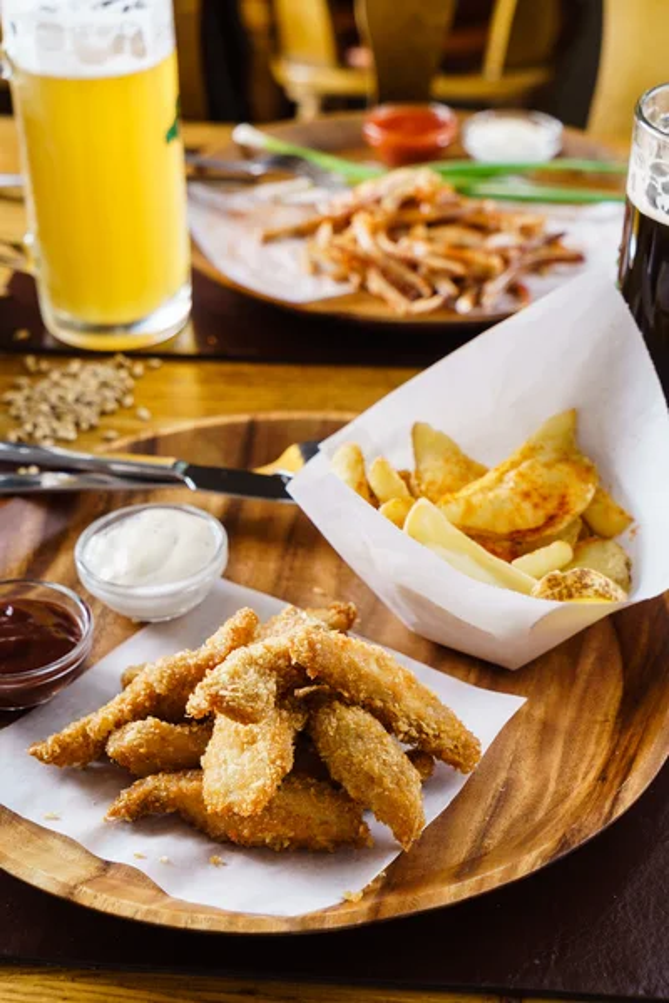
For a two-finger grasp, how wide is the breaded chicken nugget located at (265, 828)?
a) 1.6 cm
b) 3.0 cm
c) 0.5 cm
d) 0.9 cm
b
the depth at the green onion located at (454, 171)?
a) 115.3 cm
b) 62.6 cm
a
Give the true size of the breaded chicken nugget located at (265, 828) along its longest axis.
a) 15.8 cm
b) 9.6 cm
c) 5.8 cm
b
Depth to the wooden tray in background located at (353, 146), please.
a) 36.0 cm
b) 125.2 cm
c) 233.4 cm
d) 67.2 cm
b
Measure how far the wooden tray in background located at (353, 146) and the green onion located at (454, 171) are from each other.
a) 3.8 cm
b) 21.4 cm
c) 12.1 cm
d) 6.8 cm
c
